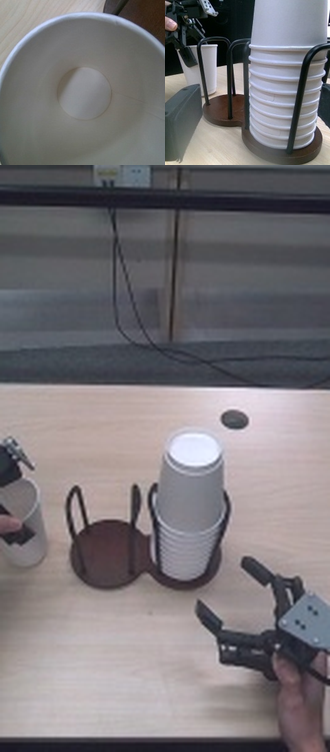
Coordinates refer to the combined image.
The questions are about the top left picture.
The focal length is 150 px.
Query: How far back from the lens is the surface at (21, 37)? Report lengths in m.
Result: Its depth is about 0.17 m.
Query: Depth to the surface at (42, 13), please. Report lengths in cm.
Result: Roughly 17 cm.
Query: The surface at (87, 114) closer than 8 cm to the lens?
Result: no
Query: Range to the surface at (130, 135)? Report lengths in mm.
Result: 85 mm.
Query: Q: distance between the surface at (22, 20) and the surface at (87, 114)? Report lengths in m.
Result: About 0.14 m apart.
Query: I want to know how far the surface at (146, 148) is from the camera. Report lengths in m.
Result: About 0.07 m.
